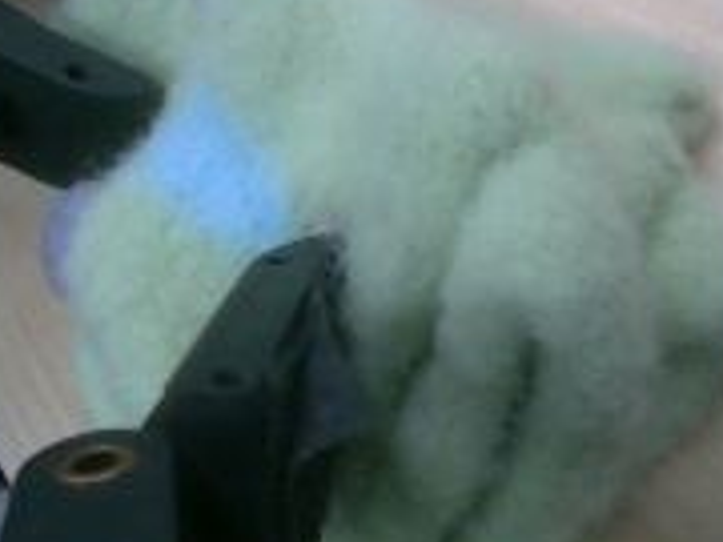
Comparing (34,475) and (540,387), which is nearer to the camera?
(34,475)

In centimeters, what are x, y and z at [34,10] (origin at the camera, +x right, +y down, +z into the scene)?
(-7.4, -6.0, 20.7)

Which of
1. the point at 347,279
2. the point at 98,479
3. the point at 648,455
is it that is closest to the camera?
the point at 98,479

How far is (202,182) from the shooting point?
4.68 inches

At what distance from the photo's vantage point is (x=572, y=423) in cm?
9.1

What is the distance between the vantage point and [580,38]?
0.424ft

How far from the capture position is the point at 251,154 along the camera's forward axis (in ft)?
0.39

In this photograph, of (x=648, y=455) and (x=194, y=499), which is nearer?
(x=194, y=499)

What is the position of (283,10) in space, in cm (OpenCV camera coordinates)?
(-1.0, -3.4, 11.3)

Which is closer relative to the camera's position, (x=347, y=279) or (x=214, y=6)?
(x=347, y=279)

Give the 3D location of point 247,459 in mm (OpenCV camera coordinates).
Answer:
(-9, 15, 70)

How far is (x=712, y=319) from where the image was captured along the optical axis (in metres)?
0.09

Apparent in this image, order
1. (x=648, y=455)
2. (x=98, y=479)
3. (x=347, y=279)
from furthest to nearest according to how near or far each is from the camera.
(x=648, y=455) → (x=347, y=279) → (x=98, y=479)

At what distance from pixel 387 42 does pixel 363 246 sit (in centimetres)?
2.2

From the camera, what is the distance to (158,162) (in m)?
0.12

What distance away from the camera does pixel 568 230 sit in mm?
90

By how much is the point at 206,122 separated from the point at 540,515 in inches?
2.67

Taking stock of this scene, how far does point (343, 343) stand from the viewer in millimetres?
87

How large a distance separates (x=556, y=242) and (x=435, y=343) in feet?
0.05

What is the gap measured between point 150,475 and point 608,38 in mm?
96

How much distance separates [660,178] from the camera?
0.10 meters

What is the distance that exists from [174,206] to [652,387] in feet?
0.21
